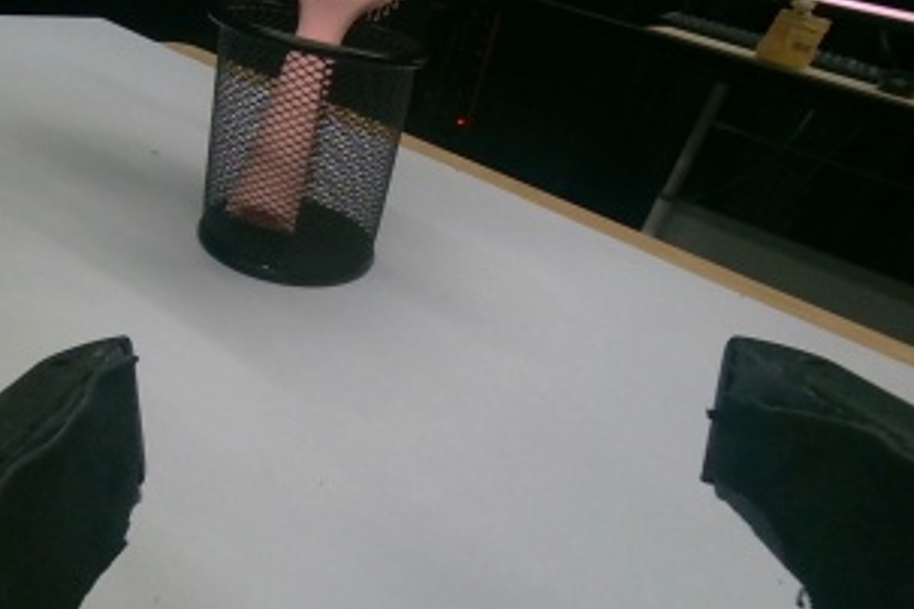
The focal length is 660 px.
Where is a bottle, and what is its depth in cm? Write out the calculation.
Location: (794, 34)
Edge pixels: (776, 21), (817, 48)
Span in the image = √((817 - 776)² + (48 - 21)²) = 49 px
Real span ≈ 7.8 cm
Distance from the camera = focal length × real span / span in the image = 660 × 7.8 / 49 = 105.1 cm
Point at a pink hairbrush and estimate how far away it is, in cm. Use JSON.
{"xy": [266, 191], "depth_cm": 26.2}
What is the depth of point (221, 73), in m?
0.256
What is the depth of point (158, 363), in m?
0.219
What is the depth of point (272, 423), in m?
0.206
